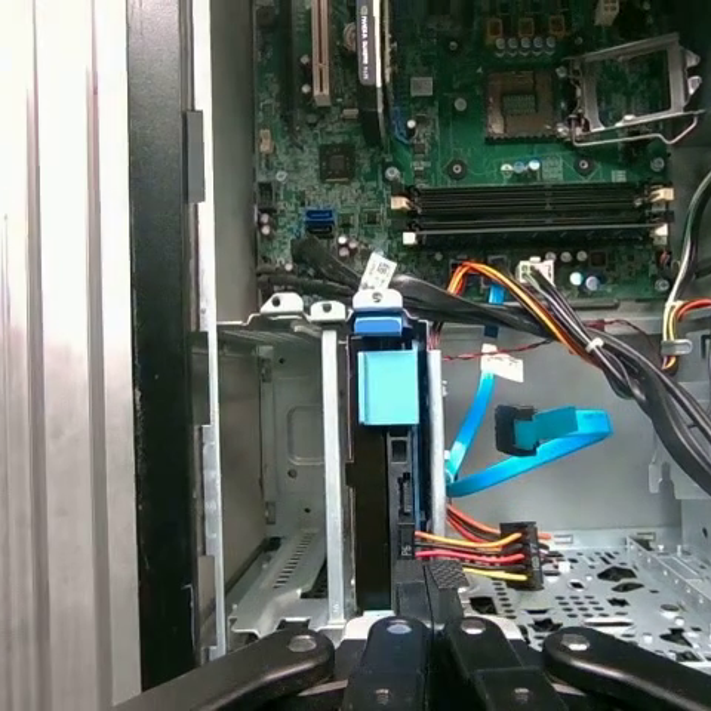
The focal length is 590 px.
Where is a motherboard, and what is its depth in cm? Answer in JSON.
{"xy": [415, 139], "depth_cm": 34.9}
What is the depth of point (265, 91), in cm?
35.2
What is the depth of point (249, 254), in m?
0.332
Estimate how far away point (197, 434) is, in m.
0.199
